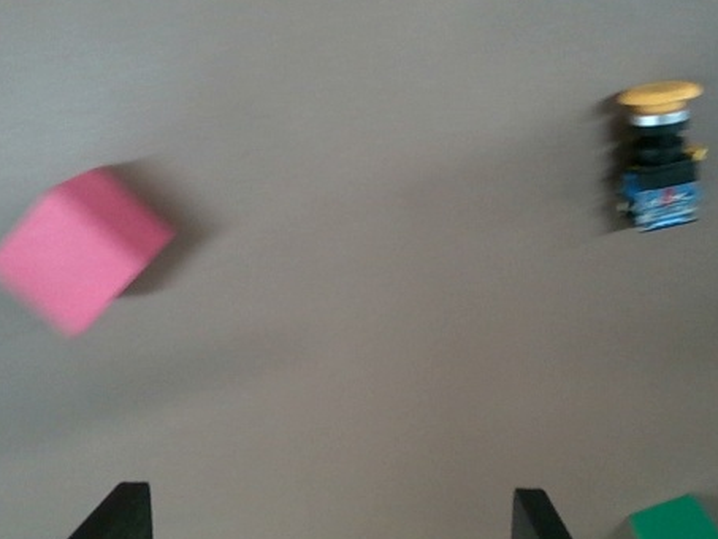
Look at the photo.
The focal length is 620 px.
- Which side should I shove the pink cube located at 86,238 from, left or right, so it slides out of the frame across the more distant side edge?
- Left.
- Which side of the pink cube located at 86,238 do I nudge, left or right, so it ends up closer to the middle of the image?
- Left.
